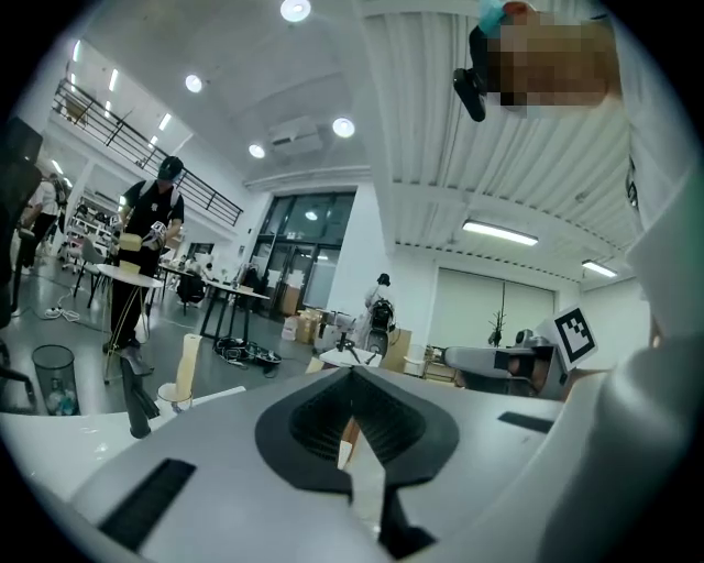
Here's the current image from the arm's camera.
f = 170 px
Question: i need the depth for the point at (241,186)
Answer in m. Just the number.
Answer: 5.382

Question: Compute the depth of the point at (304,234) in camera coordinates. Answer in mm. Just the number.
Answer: 5135

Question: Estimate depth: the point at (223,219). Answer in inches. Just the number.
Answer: 199.4

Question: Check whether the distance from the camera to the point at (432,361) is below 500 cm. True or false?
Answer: True.

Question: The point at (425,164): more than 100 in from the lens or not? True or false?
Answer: False.

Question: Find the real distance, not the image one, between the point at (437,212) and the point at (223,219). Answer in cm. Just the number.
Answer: 675.8

